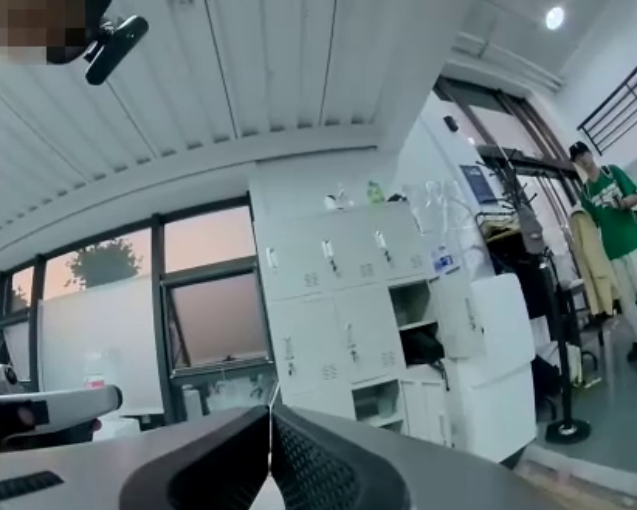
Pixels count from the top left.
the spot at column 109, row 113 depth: 45.9 inches
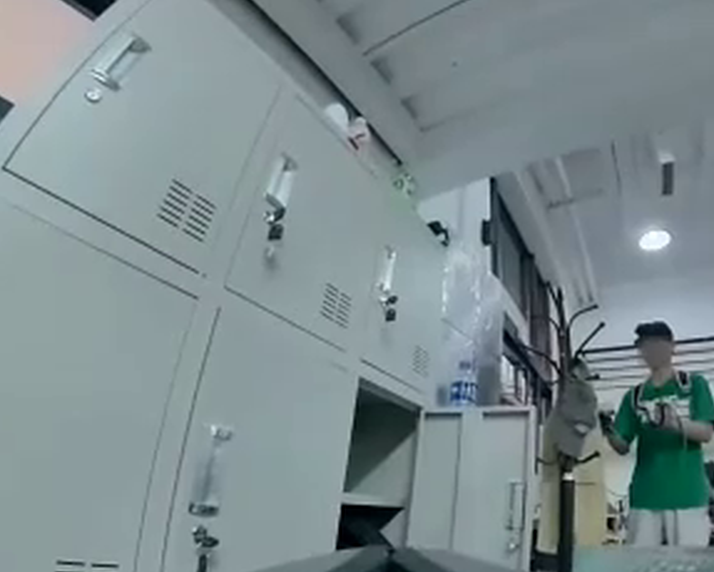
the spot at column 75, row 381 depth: 12.4 inches
